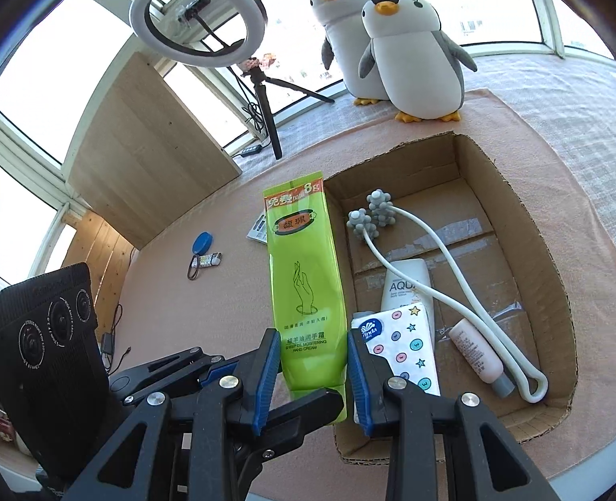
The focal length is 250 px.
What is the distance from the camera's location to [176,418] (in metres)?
0.058

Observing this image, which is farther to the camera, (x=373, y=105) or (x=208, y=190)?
(x=208, y=190)

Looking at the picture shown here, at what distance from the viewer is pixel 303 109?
52.7cm

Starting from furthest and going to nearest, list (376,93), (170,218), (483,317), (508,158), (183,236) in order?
(170,218)
(183,236)
(376,93)
(508,158)
(483,317)

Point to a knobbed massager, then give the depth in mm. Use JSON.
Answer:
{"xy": [383, 202], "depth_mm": 220}

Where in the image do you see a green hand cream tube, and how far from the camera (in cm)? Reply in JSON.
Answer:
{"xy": [307, 282], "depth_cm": 13.2}

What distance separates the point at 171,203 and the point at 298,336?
2.090ft

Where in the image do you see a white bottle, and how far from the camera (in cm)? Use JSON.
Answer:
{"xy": [405, 286], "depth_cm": 19.2}

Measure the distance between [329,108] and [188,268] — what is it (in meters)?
0.457

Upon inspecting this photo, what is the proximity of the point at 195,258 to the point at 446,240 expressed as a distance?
422 millimetres

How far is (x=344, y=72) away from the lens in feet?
1.250

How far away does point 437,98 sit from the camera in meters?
0.259

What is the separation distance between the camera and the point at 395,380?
7.5cm

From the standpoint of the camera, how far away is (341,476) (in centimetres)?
15.3

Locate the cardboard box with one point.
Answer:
(551, 275)

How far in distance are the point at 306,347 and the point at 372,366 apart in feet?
0.133

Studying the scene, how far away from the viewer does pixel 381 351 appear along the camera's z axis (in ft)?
0.456

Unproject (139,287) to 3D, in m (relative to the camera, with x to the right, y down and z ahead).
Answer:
(-0.508, 0.100, 0.609)

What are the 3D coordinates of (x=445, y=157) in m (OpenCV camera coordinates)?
(0.144, -0.102, 0.220)

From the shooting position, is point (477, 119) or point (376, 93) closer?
point (477, 119)

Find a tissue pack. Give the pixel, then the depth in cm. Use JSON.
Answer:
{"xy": [403, 345], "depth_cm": 13.4}

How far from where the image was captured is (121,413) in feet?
0.261
